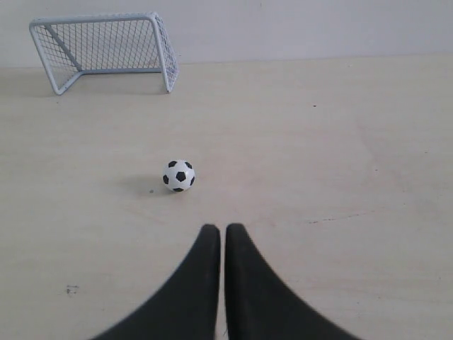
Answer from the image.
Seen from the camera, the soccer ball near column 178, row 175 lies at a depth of three hundred seventy-two millimetres.
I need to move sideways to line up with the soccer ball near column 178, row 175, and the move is forty-six millimetres left.
